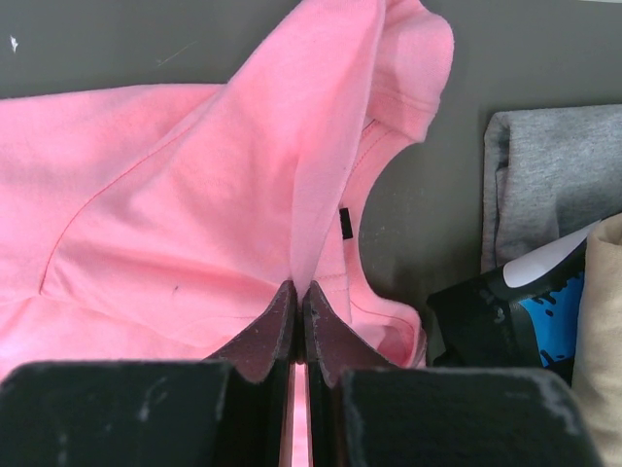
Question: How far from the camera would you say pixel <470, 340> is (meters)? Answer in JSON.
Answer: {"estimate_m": 0.175}

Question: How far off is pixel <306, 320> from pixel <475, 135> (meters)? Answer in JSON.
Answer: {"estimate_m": 0.155}

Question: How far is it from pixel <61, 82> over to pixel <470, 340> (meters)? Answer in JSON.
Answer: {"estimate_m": 0.229}

